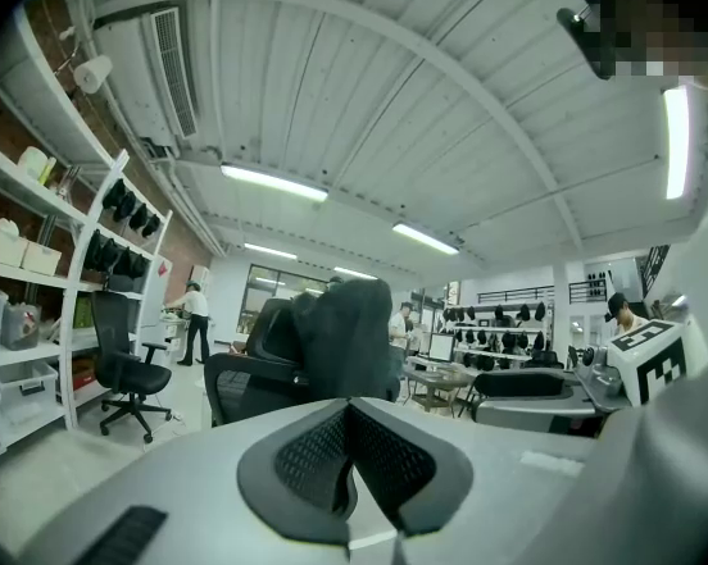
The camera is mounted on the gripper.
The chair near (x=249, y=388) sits 0.39 m from the camera.
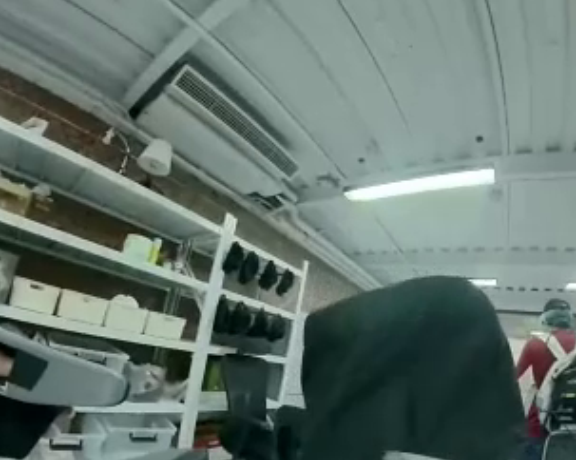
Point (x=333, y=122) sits 2.43 m from the camera.
